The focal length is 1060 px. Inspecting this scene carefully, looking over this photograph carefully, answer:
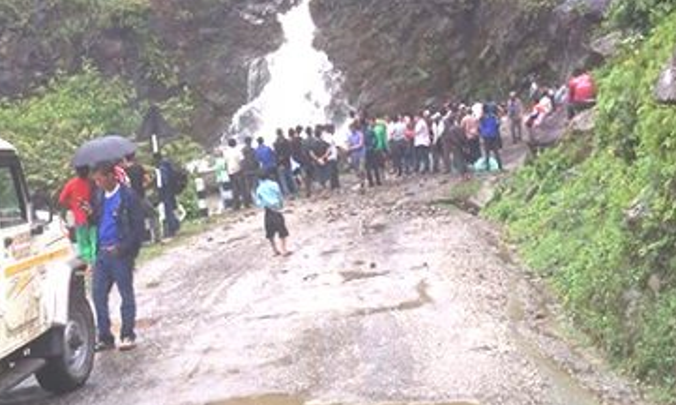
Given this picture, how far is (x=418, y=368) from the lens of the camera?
8.76 meters

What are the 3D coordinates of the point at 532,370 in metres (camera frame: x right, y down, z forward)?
(1.55, 1.33, 8.53)

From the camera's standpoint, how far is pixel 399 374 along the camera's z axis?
8.64 meters

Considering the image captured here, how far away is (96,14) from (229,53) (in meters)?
4.80

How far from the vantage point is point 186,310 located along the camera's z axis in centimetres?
1253

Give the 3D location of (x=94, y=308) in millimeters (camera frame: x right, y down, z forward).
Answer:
(-2569, 1112, 11245)

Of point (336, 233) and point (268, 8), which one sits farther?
point (268, 8)

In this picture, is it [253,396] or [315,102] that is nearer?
[253,396]

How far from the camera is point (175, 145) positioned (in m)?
30.4

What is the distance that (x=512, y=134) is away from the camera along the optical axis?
88.3 feet

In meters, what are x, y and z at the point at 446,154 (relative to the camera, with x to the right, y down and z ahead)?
(2.53, -1.12, 24.78)

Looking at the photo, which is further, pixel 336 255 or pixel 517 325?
pixel 336 255

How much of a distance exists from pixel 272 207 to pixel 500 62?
659 inches

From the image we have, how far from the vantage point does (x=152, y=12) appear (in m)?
37.1

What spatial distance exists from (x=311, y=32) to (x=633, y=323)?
97.2 feet

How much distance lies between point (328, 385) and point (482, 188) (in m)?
12.8

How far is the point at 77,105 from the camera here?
30.9 meters

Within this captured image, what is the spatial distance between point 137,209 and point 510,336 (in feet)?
12.2

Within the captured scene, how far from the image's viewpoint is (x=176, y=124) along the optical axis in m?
33.6

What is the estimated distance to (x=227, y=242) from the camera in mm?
18451

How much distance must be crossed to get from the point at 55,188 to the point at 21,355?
17.4 meters

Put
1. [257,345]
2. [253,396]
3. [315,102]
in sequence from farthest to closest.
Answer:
[315,102] > [257,345] > [253,396]

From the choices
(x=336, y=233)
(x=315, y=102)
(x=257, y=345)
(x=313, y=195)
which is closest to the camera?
(x=257, y=345)
